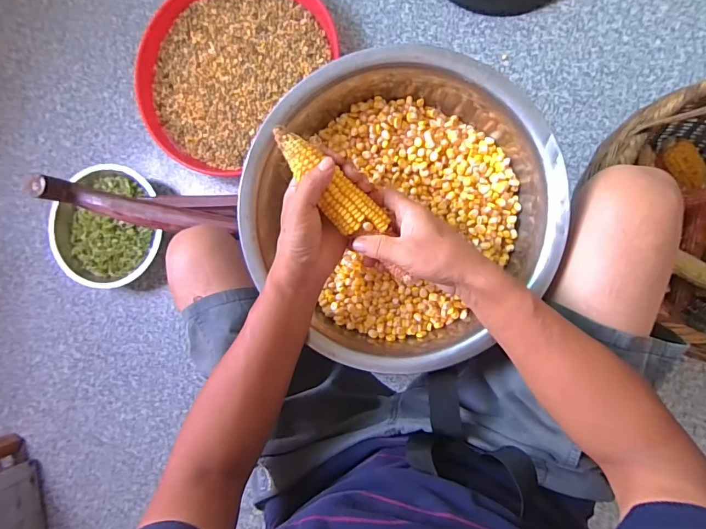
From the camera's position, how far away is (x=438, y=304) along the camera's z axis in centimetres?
49.7

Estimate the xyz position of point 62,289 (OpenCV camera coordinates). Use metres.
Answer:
(-0.698, 0.061, 1.025)

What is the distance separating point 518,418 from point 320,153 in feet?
1.136

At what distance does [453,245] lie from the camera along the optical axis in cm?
39.4

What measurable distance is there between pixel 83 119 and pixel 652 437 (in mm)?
1262

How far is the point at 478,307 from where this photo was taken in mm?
404

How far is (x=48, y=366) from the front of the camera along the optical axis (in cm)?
99.5

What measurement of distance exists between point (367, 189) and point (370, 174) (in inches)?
3.29

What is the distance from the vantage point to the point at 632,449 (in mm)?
330

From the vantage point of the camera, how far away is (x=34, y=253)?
1.057 meters

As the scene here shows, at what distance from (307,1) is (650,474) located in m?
1.045

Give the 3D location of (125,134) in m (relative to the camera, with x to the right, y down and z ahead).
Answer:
(-0.556, -0.318, 1.044)

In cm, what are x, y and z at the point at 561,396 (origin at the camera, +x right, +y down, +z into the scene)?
(18.8, 11.9, 37.2)

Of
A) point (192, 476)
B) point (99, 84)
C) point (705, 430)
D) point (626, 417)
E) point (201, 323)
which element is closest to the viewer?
point (626, 417)

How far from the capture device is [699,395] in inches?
31.89

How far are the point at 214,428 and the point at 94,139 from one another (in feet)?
3.119

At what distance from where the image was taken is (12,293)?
1037 mm

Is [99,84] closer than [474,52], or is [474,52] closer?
[474,52]

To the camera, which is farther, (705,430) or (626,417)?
(705,430)

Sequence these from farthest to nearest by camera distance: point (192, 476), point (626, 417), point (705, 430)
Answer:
point (705, 430)
point (192, 476)
point (626, 417)

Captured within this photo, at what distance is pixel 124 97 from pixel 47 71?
8.60 inches

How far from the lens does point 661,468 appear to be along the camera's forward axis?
31.1 centimetres

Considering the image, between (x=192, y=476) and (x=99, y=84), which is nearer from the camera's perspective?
(x=192, y=476)
